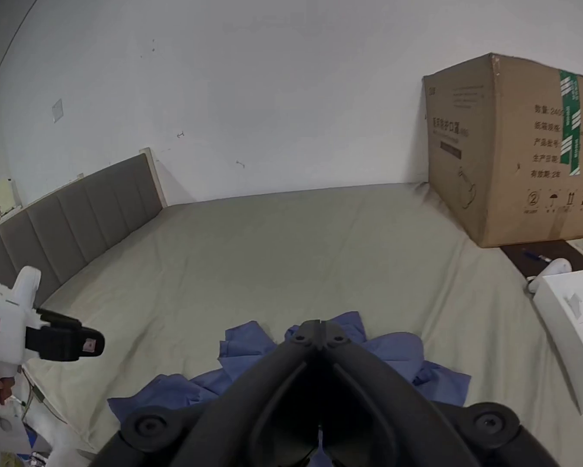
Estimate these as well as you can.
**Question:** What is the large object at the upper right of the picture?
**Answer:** It is a brown cardboard box with printed writing on it.

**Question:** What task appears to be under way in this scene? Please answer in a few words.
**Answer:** Handling or folding a blue cloth item

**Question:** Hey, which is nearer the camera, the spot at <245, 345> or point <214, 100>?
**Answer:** Pretty sure it's the spot at <245, 345>.

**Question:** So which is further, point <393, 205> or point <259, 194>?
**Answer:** Probably point <259, 194>.

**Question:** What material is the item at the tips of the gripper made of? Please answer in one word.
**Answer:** Fabric

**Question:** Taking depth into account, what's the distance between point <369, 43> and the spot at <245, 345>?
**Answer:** ~116.8 cm

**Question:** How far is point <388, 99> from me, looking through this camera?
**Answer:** Roughly 91.8 cm from the viewpoint.

